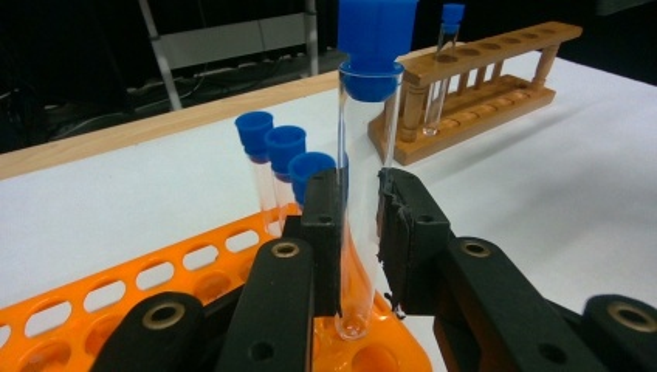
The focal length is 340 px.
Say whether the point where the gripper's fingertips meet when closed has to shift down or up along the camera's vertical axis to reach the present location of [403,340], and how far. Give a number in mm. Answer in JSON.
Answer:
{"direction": "down", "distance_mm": 56}

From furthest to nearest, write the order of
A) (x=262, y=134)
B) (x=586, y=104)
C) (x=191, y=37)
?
(x=191, y=37), (x=586, y=104), (x=262, y=134)

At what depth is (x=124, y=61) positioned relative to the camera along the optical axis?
1826mm

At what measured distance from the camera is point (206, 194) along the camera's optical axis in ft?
0.939

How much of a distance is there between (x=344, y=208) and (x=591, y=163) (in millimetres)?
334

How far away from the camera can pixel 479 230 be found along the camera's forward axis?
9.86 inches

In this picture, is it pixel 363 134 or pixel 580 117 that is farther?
pixel 580 117

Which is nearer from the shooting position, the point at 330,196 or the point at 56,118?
the point at 330,196

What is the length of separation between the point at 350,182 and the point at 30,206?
32.2 centimetres

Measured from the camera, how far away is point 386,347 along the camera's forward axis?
136 millimetres

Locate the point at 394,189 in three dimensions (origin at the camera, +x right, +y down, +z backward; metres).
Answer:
(0.016, 0.001, -0.084)

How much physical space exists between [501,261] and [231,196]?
24.6 centimetres

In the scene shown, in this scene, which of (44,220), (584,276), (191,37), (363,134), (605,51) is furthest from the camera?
(191,37)

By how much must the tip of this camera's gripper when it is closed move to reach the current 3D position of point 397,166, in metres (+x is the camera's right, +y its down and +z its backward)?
(0.054, -0.026, -0.200)

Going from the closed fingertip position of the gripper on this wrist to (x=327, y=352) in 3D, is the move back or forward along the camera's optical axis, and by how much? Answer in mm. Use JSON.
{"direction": "forward", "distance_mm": 21}

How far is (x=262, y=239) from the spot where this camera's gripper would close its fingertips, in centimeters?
8.5

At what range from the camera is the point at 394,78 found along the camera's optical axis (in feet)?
0.205

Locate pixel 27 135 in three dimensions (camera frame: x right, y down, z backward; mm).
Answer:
(-1197, -203, -1325)

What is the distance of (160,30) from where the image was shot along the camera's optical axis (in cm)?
163.9

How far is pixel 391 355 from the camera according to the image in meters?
0.133

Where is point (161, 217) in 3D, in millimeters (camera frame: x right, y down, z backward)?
(-132, 24, -265)

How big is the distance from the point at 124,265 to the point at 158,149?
201 mm

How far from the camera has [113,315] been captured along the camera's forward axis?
0.150m

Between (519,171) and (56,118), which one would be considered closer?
(519,171)

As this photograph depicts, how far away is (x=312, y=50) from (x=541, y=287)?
1.800 metres

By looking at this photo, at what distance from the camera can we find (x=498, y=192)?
11.09 inches

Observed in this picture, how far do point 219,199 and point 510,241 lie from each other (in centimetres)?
22.8
